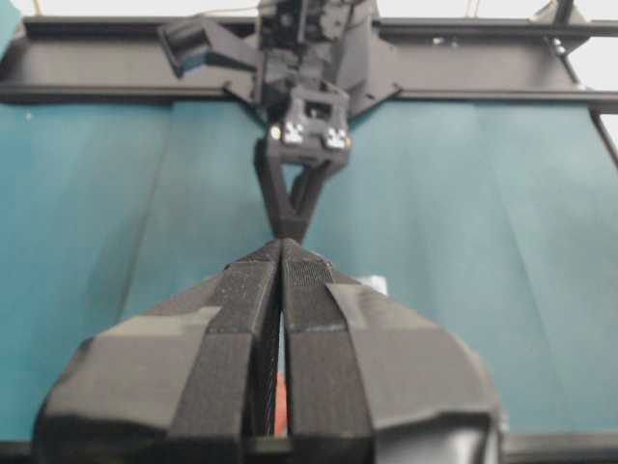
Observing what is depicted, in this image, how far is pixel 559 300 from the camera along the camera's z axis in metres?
0.489

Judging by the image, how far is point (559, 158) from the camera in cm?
61.7

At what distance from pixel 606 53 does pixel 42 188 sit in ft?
2.240

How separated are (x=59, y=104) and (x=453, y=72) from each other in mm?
462

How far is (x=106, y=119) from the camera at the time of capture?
675mm

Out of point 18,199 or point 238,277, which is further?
point 18,199

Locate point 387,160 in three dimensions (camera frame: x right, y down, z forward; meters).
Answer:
(0.090, -0.067, 0.616)

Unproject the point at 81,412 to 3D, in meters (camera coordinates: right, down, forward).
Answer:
(-0.023, 0.019, 0.064)

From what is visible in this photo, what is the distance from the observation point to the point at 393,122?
661mm

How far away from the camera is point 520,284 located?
50.1cm

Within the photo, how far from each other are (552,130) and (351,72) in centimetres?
22.2

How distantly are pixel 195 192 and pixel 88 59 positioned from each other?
301 mm

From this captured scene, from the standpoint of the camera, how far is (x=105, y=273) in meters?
0.516

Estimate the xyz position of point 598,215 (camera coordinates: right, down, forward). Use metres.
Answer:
(0.274, -0.012, 0.559)

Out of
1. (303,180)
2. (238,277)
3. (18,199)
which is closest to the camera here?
(238,277)

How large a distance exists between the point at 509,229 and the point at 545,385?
157 millimetres

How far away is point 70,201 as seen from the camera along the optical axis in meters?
0.579

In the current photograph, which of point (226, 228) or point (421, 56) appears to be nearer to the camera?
point (226, 228)

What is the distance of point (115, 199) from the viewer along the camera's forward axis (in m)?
0.581

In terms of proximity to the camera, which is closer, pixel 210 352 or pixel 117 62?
pixel 210 352

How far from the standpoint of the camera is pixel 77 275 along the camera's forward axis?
51.3cm

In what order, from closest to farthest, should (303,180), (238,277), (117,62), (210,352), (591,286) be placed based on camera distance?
(210,352) → (238,277) → (303,180) → (591,286) → (117,62)

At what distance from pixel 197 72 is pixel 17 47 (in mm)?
256
